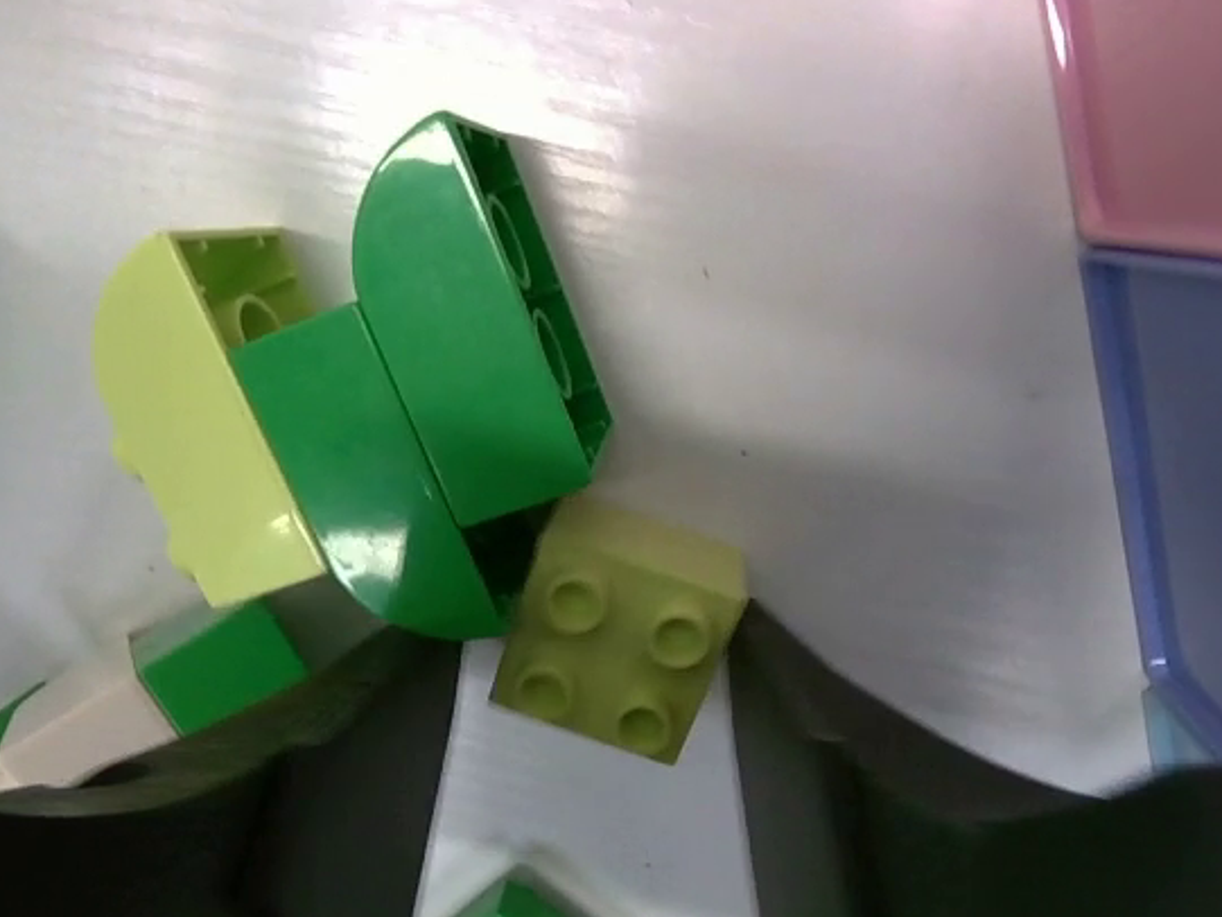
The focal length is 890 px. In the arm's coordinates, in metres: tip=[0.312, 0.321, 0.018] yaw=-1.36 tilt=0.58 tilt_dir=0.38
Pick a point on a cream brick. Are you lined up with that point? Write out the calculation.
Cream brick: at (75, 726)
Where the gripper would land: (590, 617)
Gap right in the picture ≈ -0.065 m
Gap up in the picture ≈ -0.001 m
Picture right, in the arm's axes = (cos(yaw), sin(yaw)) = (cos(-1.36), sin(-1.36)) = (0.209, -0.978)
Picture up, in the arm's axes = (-sin(yaw), cos(yaw)) = (0.978, 0.209)
Move = gap right × picture right + gap up × picture up = -0.065 × (0.209, -0.978) + (-0.001) × (0.978, 0.209) = (-0.015, 0.063) m
Goal = tip + move = (0.312, 0.321) + (-0.015, 0.063) = (0.297, 0.384) m
Length of the move = √((-0.015)² + 0.063²) = 0.065 m
Lined up (within 0.02 m)? 0.065 ≥ 0.02, so no
